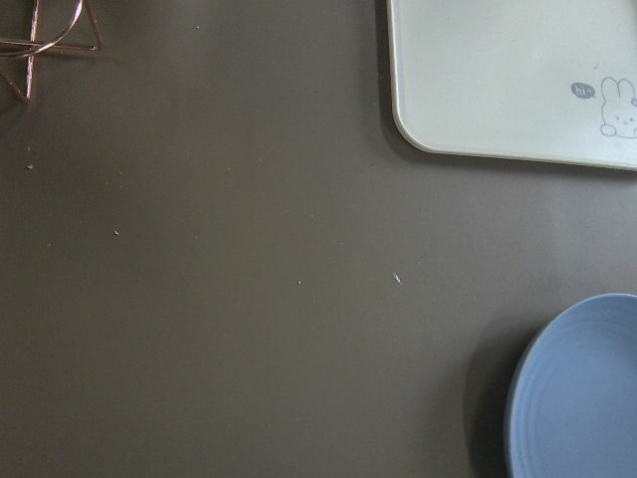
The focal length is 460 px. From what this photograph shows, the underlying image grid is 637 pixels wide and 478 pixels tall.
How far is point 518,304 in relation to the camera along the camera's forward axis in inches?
14.89

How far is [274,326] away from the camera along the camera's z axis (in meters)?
0.322

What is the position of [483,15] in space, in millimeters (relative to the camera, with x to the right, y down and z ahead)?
(150, -207, 422)

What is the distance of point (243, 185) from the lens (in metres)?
0.335

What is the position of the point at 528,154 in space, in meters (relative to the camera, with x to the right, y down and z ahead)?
(0.180, -0.075, 0.399)

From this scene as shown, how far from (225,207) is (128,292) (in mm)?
85

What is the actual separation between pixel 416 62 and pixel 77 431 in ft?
1.212

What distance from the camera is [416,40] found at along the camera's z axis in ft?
1.301

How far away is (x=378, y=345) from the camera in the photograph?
34.0cm

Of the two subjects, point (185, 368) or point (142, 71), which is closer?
point (185, 368)

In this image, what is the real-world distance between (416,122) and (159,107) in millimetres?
200

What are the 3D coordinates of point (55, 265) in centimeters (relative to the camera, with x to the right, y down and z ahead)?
(-16.7, 1.5, 29.3)

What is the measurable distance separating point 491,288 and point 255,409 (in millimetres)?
207

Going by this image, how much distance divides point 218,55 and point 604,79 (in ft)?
1.207

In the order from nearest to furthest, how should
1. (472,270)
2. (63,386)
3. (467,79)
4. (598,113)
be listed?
(63,386)
(472,270)
(467,79)
(598,113)

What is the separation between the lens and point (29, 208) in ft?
0.966

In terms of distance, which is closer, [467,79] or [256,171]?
[256,171]

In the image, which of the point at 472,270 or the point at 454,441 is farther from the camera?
the point at 472,270

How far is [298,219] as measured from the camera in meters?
0.341

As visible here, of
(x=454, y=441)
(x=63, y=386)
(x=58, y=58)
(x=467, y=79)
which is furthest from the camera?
(x=467, y=79)

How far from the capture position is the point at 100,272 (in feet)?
0.981

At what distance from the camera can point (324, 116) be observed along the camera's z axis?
1.189 feet
